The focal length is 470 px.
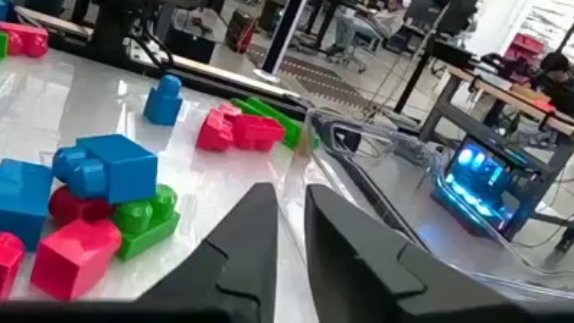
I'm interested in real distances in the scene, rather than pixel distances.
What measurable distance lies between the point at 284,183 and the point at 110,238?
0.286 m

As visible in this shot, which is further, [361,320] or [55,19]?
[55,19]

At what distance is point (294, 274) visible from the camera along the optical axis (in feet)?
1.404

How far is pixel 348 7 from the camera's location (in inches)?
194.02

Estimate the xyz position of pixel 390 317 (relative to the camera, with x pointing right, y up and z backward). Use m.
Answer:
(0.013, -0.021, -0.065)

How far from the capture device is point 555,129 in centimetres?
292.1

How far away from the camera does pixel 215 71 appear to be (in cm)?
82.2

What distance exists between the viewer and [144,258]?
13.83 inches

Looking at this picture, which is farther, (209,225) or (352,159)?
(352,159)

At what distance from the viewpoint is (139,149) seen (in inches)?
13.96

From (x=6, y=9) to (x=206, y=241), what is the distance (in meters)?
0.700

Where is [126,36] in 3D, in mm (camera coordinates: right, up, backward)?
(-243, 188, -677)

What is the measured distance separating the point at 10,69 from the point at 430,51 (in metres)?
3.490

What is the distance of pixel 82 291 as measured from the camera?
287mm

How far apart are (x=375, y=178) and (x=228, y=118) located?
260mm

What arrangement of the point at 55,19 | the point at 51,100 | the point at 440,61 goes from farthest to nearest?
the point at 440,61, the point at 55,19, the point at 51,100

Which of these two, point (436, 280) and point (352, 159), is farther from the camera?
point (352, 159)

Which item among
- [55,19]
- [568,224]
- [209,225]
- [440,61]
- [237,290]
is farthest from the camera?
[440,61]

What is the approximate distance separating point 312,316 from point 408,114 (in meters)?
4.236

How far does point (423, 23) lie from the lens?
138.56 inches

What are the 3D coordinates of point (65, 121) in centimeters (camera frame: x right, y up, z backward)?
(-23.7, 4.2, -47.8)

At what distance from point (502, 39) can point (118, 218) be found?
4914 millimetres

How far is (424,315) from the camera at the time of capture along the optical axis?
0.057 meters
